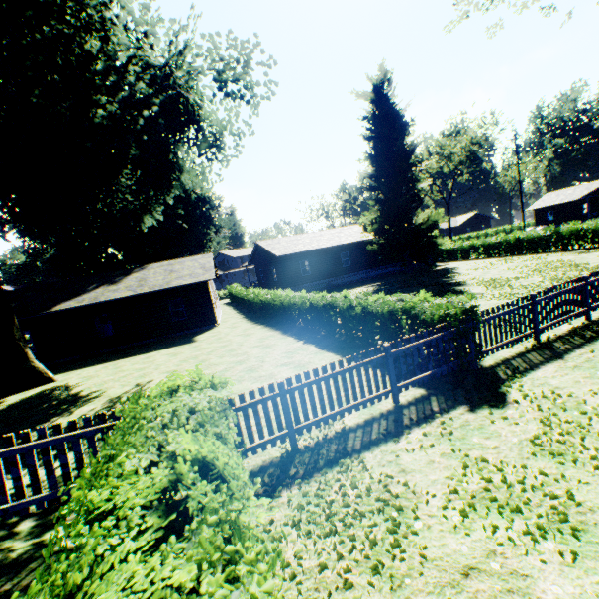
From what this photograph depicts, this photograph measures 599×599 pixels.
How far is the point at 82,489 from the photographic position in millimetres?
2631

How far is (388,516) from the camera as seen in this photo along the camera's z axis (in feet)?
13.7

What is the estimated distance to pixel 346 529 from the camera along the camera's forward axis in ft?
13.2

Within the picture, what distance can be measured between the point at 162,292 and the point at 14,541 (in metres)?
19.6

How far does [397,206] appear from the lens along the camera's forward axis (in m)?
32.3

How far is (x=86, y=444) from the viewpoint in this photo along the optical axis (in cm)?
822

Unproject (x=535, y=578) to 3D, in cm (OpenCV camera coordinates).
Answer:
(234, 278, 310)

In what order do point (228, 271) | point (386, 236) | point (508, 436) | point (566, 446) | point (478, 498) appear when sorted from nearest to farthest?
1. point (478, 498)
2. point (566, 446)
3. point (508, 436)
4. point (386, 236)
5. point (228, 271)

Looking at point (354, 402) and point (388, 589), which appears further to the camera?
point (354, 402)

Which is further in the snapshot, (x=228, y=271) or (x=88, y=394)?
(x=228, y=271)

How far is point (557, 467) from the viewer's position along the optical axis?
4.40 meters

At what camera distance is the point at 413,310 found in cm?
889

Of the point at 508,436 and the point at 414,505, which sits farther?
the point at 508,436

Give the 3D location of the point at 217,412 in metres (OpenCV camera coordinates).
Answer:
(-0.91, 1.26, 3.50)

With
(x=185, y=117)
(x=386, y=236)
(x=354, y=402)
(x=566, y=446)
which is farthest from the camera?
(x=386, y=236)

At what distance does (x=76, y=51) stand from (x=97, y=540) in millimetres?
15194

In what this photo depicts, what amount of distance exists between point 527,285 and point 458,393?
505 inches

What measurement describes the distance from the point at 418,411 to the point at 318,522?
3.32 metres

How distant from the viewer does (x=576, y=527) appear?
137 inches

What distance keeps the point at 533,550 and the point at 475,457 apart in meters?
1.55

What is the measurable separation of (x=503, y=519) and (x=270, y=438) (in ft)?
12.2

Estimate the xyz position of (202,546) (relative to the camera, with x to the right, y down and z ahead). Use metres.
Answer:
(-0.49, 1.26, 1.59)

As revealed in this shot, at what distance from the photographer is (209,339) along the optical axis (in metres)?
19.5
